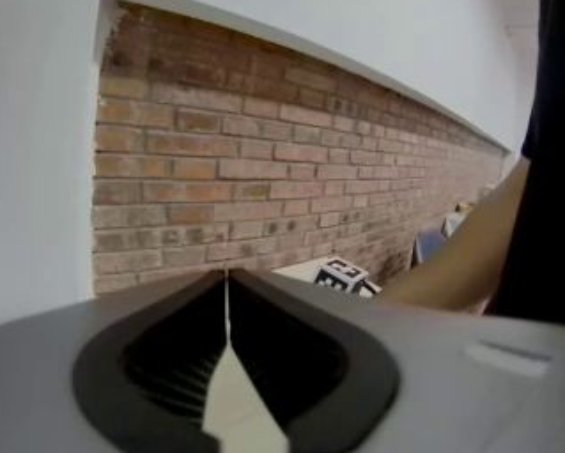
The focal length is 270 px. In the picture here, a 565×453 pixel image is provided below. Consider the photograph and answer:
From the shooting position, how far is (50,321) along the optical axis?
62 millimetres

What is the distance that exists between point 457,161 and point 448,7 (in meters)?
1.173

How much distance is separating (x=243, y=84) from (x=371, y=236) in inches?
36.24

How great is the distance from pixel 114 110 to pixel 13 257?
33.6 centimetres

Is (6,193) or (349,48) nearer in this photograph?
(6,193)

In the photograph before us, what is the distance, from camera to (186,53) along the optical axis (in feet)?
1.558

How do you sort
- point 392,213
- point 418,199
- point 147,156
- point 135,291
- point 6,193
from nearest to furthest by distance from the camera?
point 135,291, point 6,193, point 147,156, point 392,213, point 418,199

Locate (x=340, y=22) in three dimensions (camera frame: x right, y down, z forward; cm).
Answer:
(17.3, -49.1, 54.8)

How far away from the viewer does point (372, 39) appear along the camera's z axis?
647 mm

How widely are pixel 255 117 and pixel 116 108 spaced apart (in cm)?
35.5

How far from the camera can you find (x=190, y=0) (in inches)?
12.84

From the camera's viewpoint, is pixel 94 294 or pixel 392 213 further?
pixel 392 213

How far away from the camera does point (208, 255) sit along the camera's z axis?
720mm

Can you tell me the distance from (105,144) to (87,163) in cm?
5.5

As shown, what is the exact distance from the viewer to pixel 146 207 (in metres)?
0.558

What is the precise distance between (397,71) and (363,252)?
0.775 metres

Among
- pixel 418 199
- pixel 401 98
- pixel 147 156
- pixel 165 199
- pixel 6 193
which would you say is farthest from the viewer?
pixel 418 199

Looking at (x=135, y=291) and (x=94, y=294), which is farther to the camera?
(x=94, y=294)

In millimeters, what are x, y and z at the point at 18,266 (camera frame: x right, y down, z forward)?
(-366, 87, 281)

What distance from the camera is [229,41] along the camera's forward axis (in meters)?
0.526

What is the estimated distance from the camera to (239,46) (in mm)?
549

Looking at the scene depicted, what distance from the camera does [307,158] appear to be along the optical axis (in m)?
0.827

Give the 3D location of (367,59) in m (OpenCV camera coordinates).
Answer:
(0.260, -0.446, 0.656)
